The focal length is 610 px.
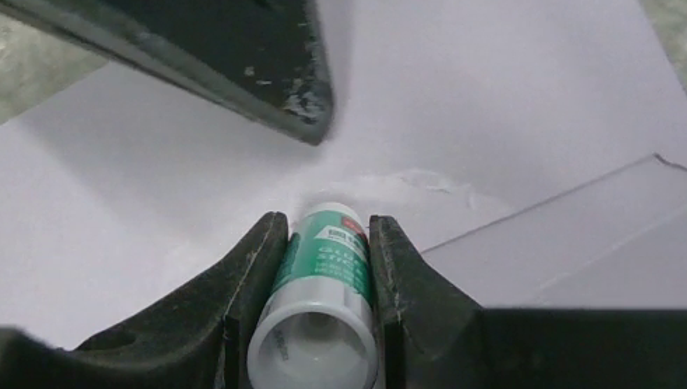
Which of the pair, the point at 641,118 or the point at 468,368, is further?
the point at 641,118

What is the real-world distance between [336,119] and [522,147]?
0.167 ft

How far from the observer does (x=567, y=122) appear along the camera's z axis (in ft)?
0.532

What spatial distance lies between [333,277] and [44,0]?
0.064m

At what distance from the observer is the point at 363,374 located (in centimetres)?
10.3

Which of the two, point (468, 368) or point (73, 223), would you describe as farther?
point (73, 223)

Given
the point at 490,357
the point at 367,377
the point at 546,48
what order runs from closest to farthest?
1. the point at 490,357
2. the point at 367,377
3. the point at 546,48

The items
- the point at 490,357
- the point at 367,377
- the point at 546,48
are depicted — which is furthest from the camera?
the point at 546,48

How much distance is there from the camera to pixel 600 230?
0.166 meters

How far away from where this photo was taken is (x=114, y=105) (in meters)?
0.163

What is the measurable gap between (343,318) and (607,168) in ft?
0.329

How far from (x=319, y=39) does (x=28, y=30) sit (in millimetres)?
81

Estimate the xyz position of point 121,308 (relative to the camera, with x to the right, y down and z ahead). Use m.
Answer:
(-0.061, 0.031, 0.170)

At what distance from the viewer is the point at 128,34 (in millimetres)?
100

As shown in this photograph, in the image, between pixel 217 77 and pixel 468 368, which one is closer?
pixel 468 368

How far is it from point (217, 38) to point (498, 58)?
78 millimetres

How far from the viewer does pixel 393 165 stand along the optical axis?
0.536 feet

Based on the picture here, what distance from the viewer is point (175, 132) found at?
163 mm

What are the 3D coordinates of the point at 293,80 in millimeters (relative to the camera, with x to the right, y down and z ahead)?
(-12, -27, 140)

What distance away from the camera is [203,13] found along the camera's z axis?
117 millimetres

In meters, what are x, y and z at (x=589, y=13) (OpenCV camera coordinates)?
(0.066, -0.049, 0.158)

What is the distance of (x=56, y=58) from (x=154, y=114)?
0.099ft

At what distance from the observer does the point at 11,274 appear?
17.0cm
